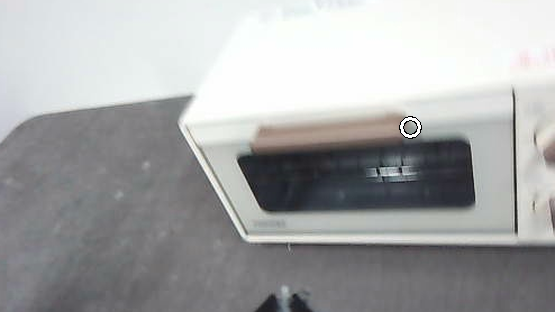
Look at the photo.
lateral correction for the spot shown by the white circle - Right 10.5 centimeters.
